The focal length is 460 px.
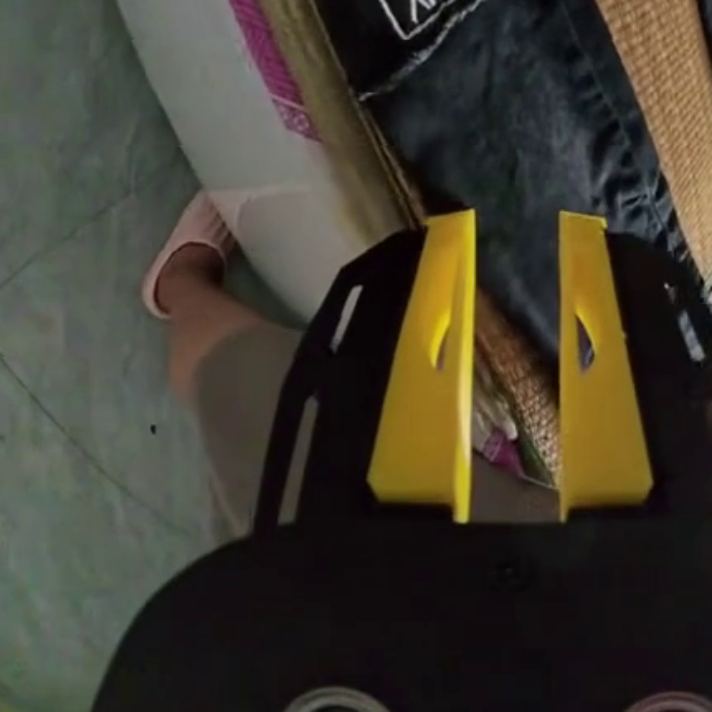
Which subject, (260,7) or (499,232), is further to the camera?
(499,232)

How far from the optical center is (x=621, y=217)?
0.241 meters

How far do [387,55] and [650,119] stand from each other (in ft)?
0.744

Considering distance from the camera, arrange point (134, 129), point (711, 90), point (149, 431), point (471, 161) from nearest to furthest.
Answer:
point (471, 161) → point (711, 90) → point (134, 129) → point (149, 431)

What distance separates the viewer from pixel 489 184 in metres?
0.185

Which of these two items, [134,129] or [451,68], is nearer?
[451,68]

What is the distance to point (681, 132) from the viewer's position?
0.877ft

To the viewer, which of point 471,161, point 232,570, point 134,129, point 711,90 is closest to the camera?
point 232,570

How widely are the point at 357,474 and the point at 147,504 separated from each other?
3.877 feet

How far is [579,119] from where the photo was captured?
197 millimetres

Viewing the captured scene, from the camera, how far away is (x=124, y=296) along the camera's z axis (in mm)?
910

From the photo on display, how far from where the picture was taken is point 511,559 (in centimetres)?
5.5

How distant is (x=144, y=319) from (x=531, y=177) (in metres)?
0.911

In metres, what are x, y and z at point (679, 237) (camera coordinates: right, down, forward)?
(0.244, -0.081, 0.286)

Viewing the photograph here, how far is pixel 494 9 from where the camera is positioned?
15.2cm

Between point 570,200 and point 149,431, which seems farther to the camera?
point 149,431

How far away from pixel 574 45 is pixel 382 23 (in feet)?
0.386

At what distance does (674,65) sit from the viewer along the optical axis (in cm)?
24.2

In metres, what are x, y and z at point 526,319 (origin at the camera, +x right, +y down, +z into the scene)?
(0.083, -0.016, 0.219)

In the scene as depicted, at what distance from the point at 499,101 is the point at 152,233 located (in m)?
0.858

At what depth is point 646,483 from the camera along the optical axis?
0.199ft

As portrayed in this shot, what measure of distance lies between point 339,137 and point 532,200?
0.319ft

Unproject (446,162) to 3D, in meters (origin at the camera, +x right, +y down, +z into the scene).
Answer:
(0.034, -0.076, 0.171)
